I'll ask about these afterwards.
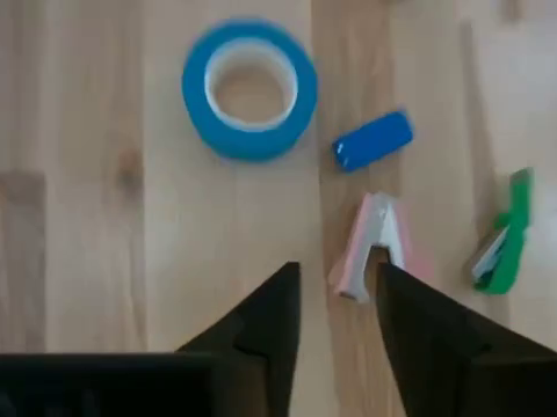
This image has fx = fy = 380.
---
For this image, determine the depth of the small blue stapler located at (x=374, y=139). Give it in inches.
7.1
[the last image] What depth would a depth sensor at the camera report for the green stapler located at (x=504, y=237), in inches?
7.6
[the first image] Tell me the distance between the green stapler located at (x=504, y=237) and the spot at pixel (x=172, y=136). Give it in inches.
7.1
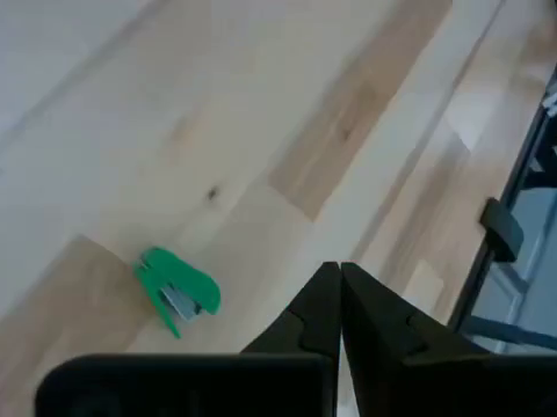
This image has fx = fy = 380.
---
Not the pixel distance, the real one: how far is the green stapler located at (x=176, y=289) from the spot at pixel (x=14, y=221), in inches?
2.6
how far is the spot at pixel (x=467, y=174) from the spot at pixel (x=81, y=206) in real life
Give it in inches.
10.4
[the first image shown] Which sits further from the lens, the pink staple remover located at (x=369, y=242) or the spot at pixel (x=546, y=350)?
pink staple remover located at (x=369, y=242)
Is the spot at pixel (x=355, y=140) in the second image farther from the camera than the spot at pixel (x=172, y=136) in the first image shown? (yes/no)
yes
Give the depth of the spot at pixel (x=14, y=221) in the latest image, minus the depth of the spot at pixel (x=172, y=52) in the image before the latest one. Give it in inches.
-1.7
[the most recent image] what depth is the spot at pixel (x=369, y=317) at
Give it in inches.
2.8
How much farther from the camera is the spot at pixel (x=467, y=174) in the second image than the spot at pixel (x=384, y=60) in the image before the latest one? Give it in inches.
3.1
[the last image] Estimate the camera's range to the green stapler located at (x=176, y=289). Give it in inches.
6.5
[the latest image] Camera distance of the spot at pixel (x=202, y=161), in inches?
7.3
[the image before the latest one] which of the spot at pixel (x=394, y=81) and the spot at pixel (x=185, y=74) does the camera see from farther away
spot at pixel (x=394, y=81)
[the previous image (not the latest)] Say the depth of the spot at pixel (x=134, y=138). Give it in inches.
7.4
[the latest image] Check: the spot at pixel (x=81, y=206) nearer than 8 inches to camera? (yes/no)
yes
